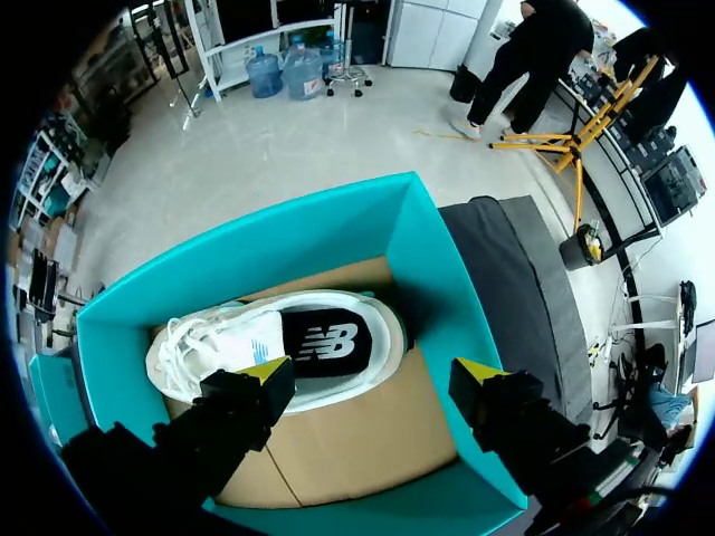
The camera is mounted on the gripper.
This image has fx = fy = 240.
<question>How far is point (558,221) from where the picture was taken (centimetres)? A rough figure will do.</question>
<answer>~132 centimetres.</answer>
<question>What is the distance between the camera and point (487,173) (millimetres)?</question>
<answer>~1341 millimetres.</answer>
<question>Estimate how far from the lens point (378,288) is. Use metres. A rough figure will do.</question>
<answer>~0.26 metres.</answer>
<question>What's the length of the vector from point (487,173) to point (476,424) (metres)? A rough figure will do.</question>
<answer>~1.64 metres.</answer>
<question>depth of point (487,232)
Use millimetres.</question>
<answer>~307 millimetres.</answer>
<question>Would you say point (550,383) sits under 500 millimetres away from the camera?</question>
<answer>Yep.</answer>
